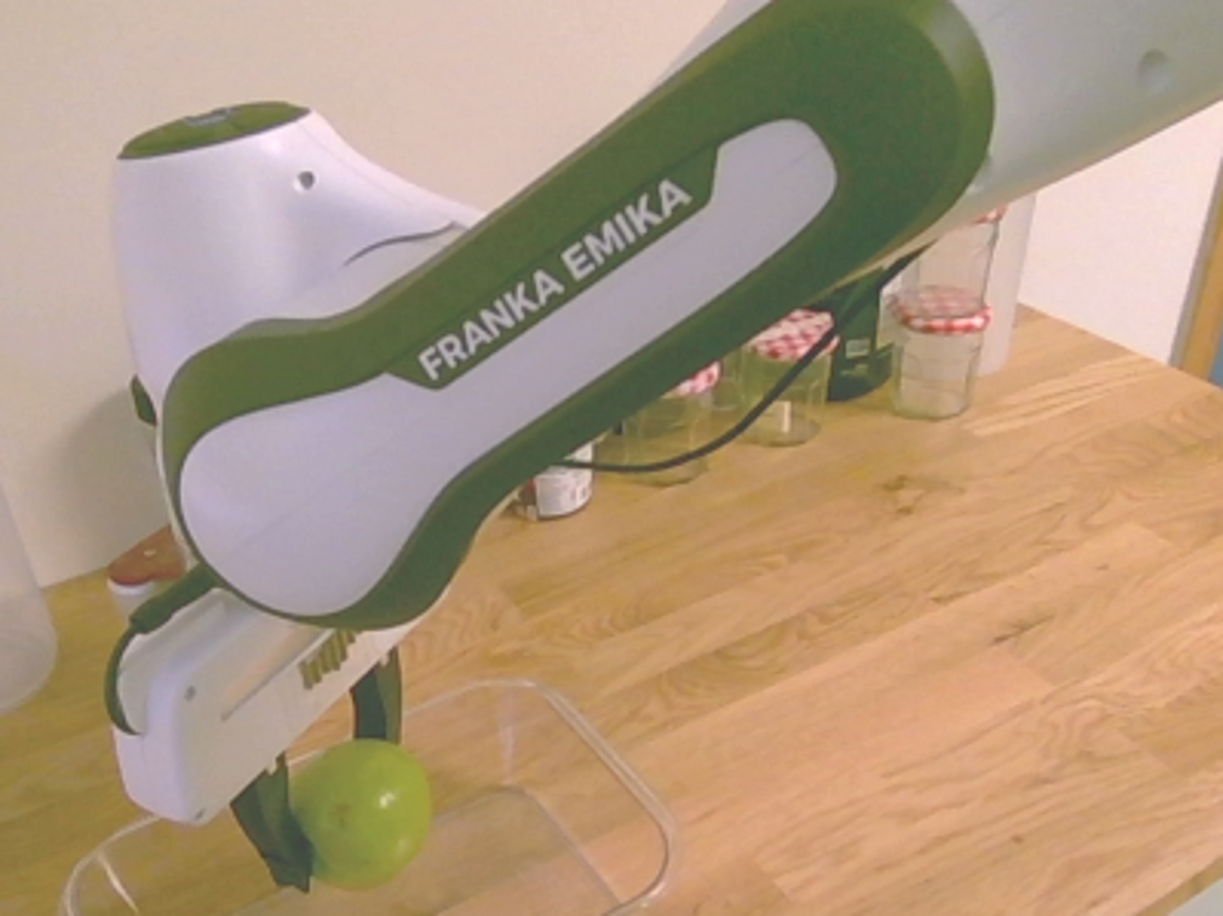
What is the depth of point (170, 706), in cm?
44.9
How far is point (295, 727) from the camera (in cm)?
52.1
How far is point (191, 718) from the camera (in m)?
0.46
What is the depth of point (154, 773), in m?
0.47
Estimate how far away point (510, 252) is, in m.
0.29
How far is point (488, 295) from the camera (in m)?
0.29
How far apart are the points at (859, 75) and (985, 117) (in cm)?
3.0
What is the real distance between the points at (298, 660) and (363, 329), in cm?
23.2
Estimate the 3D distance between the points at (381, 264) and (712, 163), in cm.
14.8
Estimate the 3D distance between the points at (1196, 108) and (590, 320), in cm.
15.6
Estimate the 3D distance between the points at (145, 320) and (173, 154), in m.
0.06
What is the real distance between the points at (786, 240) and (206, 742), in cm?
30.8
